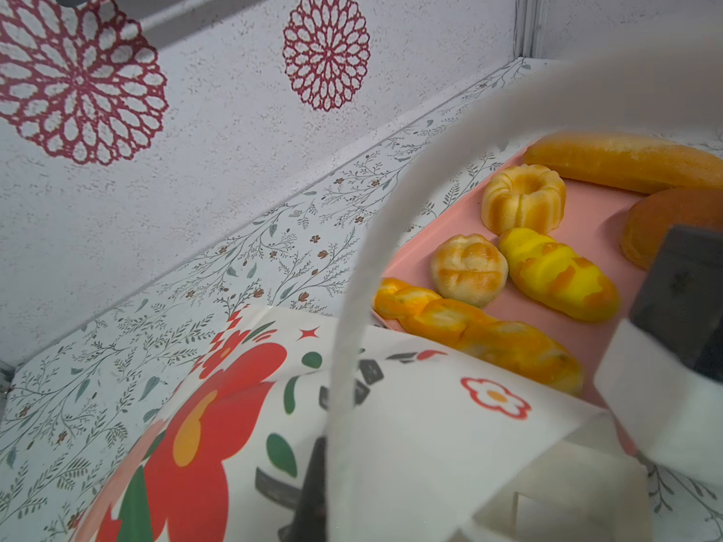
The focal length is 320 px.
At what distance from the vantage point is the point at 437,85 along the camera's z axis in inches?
27.81

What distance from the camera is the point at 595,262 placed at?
0.352 m

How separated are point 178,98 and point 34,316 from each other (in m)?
0.415

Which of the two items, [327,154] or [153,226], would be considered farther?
[327,154]

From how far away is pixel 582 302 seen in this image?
0.298m

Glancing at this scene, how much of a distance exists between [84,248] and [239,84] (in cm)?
35.4

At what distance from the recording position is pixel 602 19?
64.5cm

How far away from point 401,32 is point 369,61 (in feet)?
0.260

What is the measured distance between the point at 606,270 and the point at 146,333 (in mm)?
581

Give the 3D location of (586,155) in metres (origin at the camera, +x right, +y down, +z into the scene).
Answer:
(0.263, -0.127, 0.401)

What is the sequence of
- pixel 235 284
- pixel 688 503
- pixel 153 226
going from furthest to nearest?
pixel 153 226 → pixel 235 284 → pixel 688 503

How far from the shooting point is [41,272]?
1.549 feet

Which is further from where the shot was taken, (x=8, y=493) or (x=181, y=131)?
(x=181, y=131)

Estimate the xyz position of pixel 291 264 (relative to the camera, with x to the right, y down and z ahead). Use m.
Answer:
(-0.108, -0.009, 0.476)

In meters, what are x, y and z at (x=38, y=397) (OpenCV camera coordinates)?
(-0.460, 0.169, 0.421)

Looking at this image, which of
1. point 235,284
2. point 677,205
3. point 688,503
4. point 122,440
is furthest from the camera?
point 235,284

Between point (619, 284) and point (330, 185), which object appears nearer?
point (619, 284)

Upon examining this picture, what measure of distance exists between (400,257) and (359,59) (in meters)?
0.390

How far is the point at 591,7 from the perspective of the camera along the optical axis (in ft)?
2.129

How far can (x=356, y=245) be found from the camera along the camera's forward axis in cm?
46.6

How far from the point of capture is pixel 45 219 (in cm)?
44.5

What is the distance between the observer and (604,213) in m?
0.393

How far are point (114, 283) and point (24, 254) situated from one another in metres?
0.124
